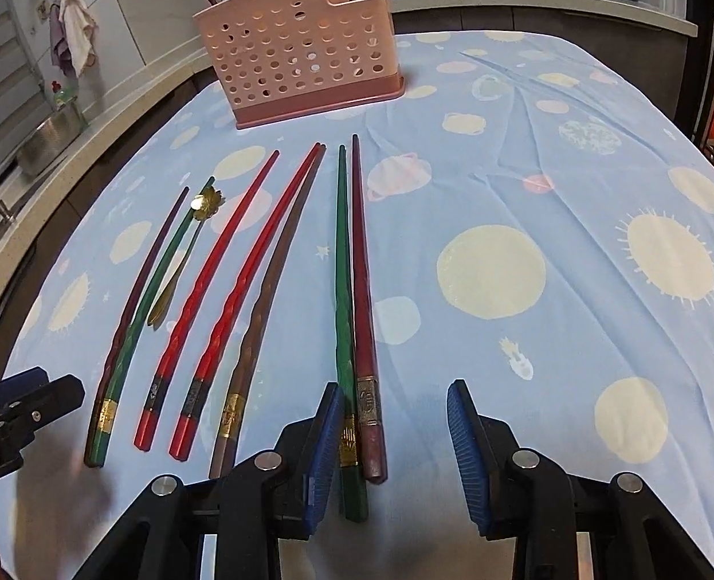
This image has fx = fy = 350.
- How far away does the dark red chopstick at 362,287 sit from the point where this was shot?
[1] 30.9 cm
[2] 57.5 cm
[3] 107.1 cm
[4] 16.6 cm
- [4] 16.6 cm
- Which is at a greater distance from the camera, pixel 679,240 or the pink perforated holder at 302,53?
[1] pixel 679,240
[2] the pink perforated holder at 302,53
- [2] the pink perforated holder at 302,53
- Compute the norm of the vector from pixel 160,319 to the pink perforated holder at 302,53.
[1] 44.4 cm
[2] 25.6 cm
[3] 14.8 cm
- [2] 25.6 cm
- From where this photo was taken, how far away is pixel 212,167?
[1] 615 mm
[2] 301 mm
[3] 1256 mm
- [2] 301 mm
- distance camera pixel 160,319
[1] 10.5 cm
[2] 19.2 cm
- [2] 19.2 cm
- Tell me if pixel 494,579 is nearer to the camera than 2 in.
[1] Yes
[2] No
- [2] No
